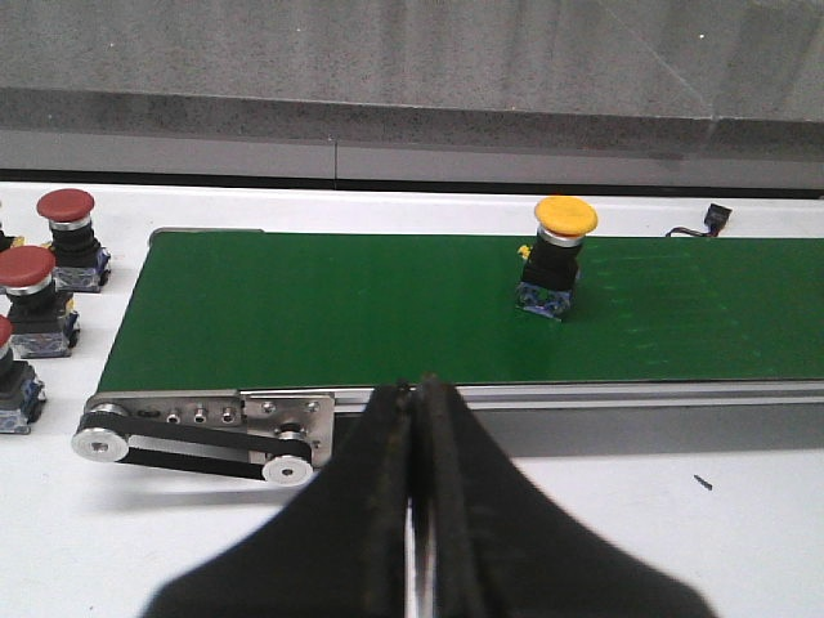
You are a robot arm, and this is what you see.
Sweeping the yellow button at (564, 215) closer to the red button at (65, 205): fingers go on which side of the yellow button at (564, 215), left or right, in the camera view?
Right

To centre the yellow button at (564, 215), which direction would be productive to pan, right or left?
Right

